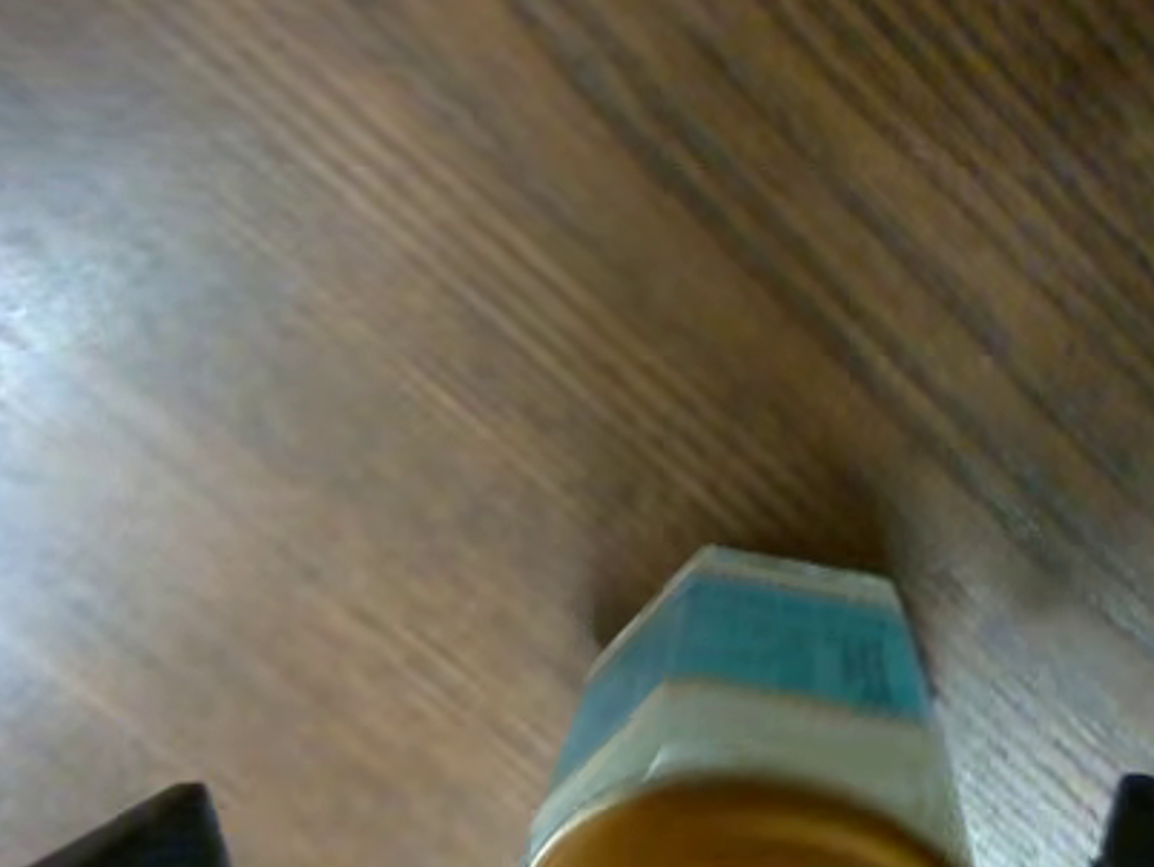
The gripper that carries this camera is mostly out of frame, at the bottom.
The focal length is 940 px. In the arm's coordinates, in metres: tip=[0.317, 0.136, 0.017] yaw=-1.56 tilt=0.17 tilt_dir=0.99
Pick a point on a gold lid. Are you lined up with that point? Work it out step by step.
Gold lid: at (739, 816)
Where the gripper would land: (692, 694)
Error right in the picture ≈ 0.009 m
Error up in the picture ≈ 0.019 m (as if seen from straight overhead; perspective puts the point's pixel below the landing spot)
Picture right, in the arm's axes = (cos(yaw), sin(yaw)) = (cos(-1.56), sin(-1.56)) = (0.011, -1.000)
Picture up, in the arm's axes = (-sin(yaw), cos(yaw)) = (1.000, 0.011)
Move = error right × picture right + error up × picture up = 0.009 × (0.011, -1.000) + 0.019 × (1.000, 0.011) = (0.019, -0.009) m
Goal = tip + move = (0.317, 0.136) + (0.019, -0.009) = (0.336, 0.127) m
Distance to move = √(0.019² + (-0.009)²) = 0.021 m
Lined up (within 0.02 m)? 0.021 ≥ 0.02, so no
